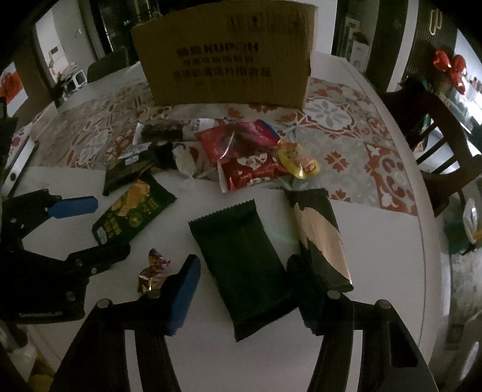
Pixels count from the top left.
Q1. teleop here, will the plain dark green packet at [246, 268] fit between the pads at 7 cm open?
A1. Yes

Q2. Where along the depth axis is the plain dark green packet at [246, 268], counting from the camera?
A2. 11.9 cm

